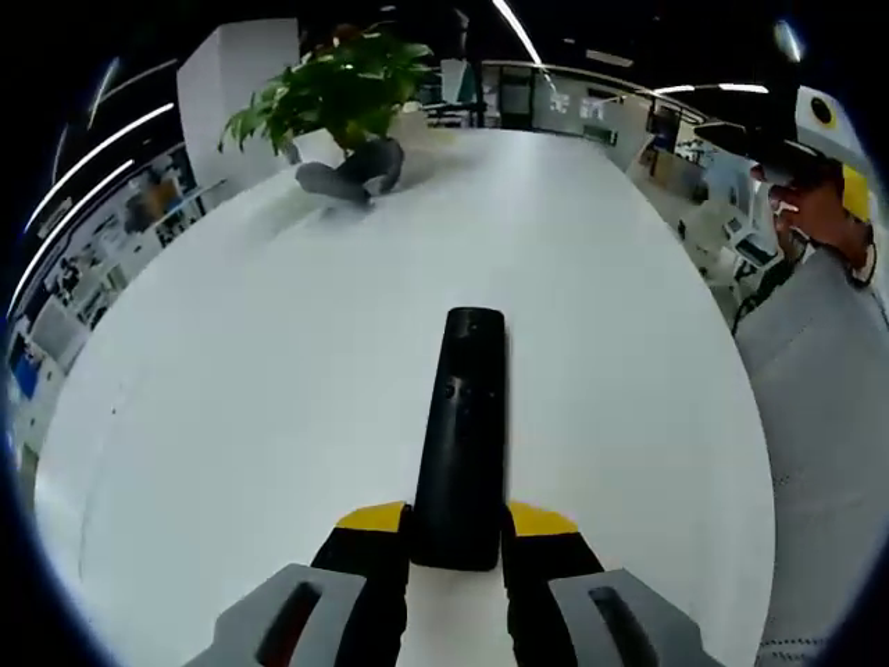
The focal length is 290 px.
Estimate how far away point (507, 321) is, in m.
0.19
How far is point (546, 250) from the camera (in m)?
0.26
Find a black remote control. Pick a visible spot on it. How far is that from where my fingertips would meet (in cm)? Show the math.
Where the fingertips would meet: at (453, 471), depth ≈ 12.4 cm
Black remote control: at (459, 506), depth ≈ 10.3 cm
Ahead = object depth − fingertip depth = 10.3 − 12.4 = -2.1 cm
Right of the fingertips ≈ 0.2 cm
Down from the fingertips ≈ 0.6 cm
Total distance = √(ahead² + right² + down²) = √((-2.1)² + 0.2² + 0.6²) = 2.2 cm
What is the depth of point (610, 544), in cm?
10.2
